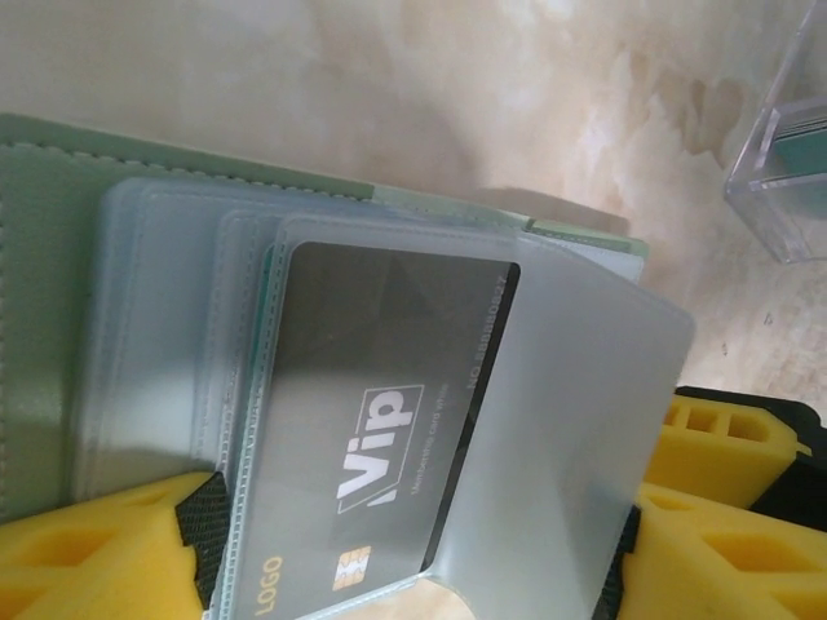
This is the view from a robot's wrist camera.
lateral correction for the black card @ (x=376, y=441) - left: 0.007 metres
the teal-green card @ (x=804, y=155) lateral displacement from the jaws - right: 0.147 metres
the teal-green card @ (x=804, y=155) ahead of fingertips along the gripper's pointing direction - 0.126 metres
the black card @ (x=376, y=441) range from camera - 0.111 metres
vertical error from the gripper axis to the teal-green card @ (x=804, y=155), wrist view - up: 0.043 metres
